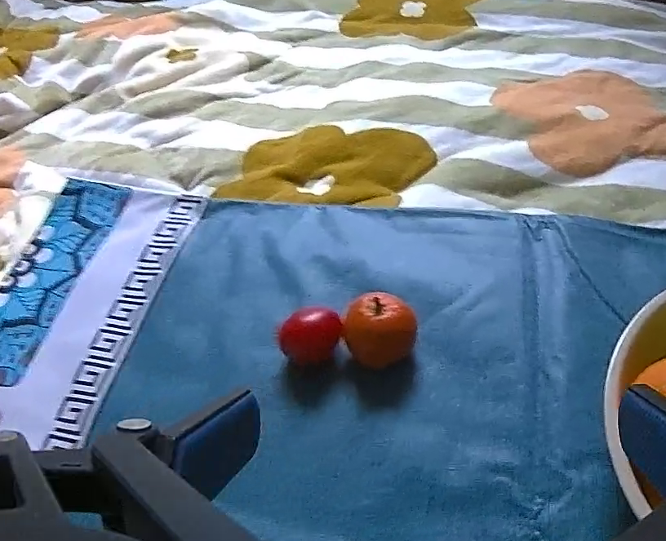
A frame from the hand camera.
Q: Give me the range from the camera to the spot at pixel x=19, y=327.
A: 0.362 m.
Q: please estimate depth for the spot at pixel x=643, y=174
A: 0.717 m.
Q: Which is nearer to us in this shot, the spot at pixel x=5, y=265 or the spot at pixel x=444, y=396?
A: The spot at pixel x=444, y=396.
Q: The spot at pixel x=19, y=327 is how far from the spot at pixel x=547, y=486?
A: 0.327 m.
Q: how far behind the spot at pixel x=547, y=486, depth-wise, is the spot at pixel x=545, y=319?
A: 0.073 m.
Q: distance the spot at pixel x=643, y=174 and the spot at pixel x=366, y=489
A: 0.637 m.
